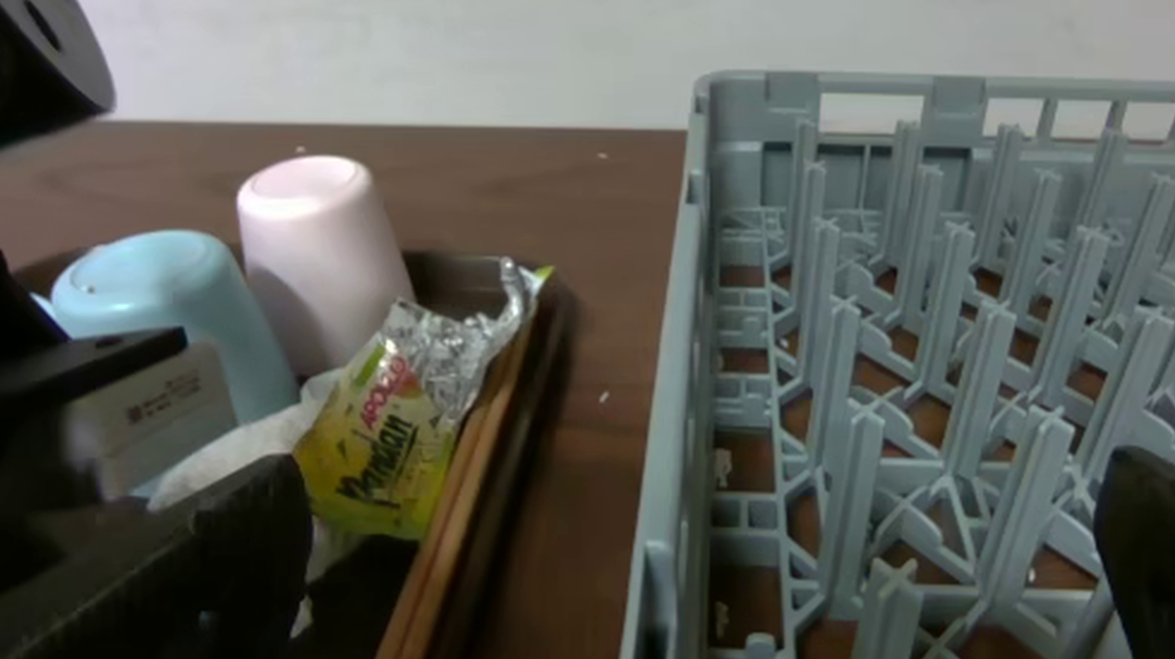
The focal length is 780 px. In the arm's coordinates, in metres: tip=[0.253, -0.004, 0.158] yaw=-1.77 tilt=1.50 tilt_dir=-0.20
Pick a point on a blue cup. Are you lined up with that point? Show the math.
Blue cup: pixel (159, 281)
Going straight down, the gripper lands: below the image
Error right in the image ≈ -0.197 m
Error up in the image ≈ 0.167 m
Image right, in the arm's axes = (cos(yaw), sin(yaw)) = (cos(-1.77), sin(-1.77)) = (-0.198, -0.980)
Image up, in the arm's axes = (-sin(yaw), cos(yaw)) = (0.980, -0.198)
Move = error right · image right + error up · image up = -0.197 · (-0.198, -0.980) + 0.167 · (0.980, -0.198) = (0.203, 0.160) m
New position = tip + move = (0.253, -0.004) + (0.203, 0.160) = (0.456, 0.156) m
Distance to move = √(0.203² + 0.160²) = 0.258 m
Lined up (within 0.02 m)? 0.258 ≥ 0.02, so no
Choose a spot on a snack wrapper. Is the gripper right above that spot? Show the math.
Snack wrapper: pixel (377, 444)
Going straight down, the gripper lands: below the image
Error right in the image ≈ -0.127 m
Error up in the image ≈ 0.155 m
Image right, in the arm's axes = (cos(yaw), sin(yaw)) = (cos(-1.77), sin(-1.77)) = (-0.198, -0.980)
Image up, in the arm's axes = (-sin(yaw), cos(yaw)) = (0.980, -0.198)
Move = error right · image right + error up · image up = -0.127 · (-0.198, -0.980) + 0.155 · (0.980, -0.198) = (0.177, 0.094) m
New position = tip + move = (0.253, -0.004) + (0.177, 0.094) = (0.430, 0.090) m
Distance to move = √(0.177² + 0.094²) = 0.200 m
Lined up (within 0.02 m)? 0.200 ≥ 0.02, so no
